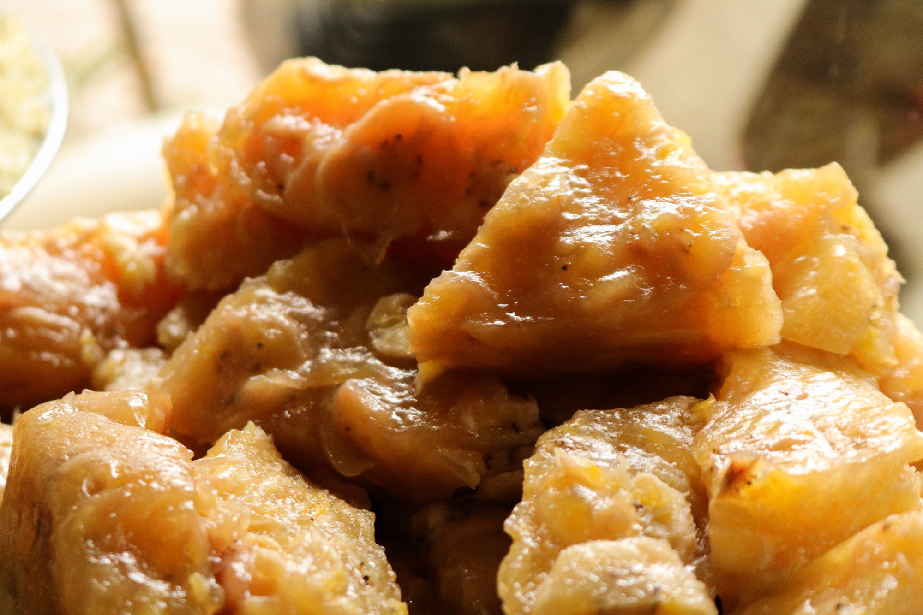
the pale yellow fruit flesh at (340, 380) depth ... 16.7cm
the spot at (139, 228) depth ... 20.8cm
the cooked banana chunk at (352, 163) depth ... 17.4cm
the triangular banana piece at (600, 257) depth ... 15.4cm
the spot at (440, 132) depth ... 17.4cm
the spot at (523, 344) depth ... 15.6cm
